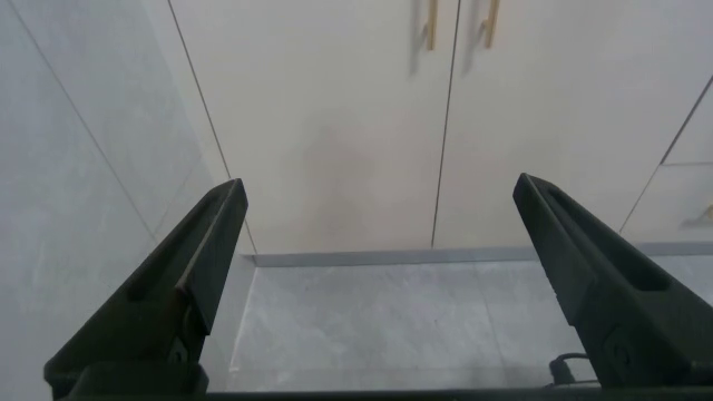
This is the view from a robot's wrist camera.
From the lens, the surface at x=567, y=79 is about 55.1 cm away.
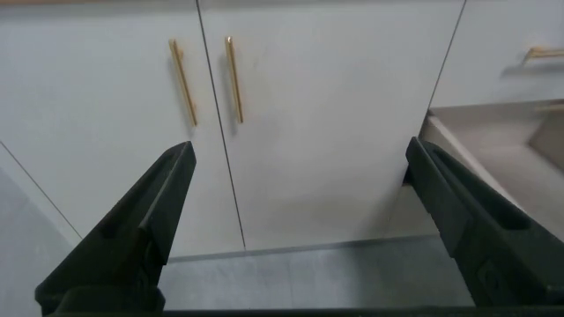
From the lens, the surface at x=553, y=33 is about 46.9 cm away.
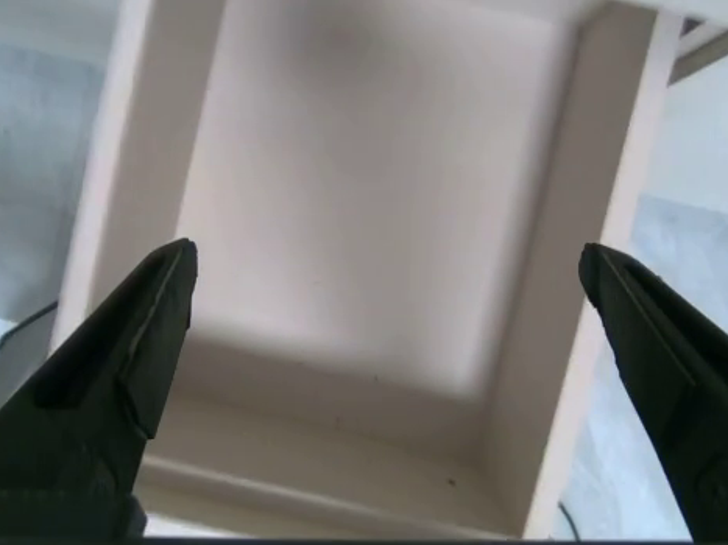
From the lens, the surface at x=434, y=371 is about 47.7 cm away.
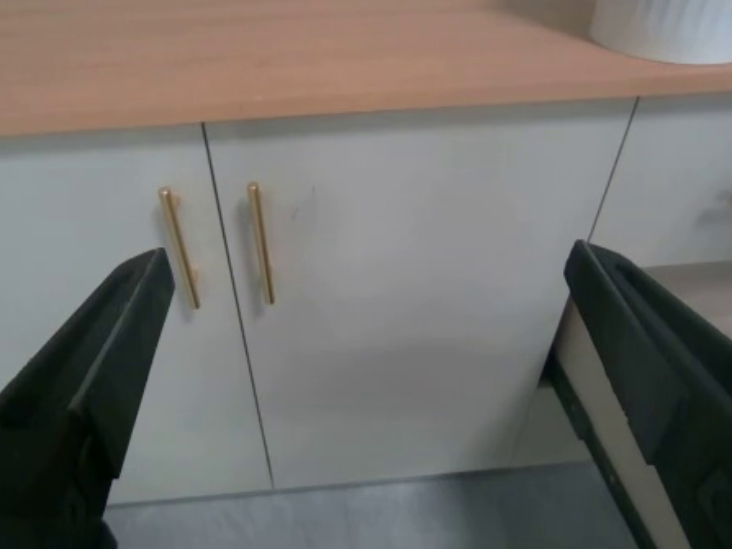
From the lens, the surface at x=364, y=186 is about 48.9 cm away.
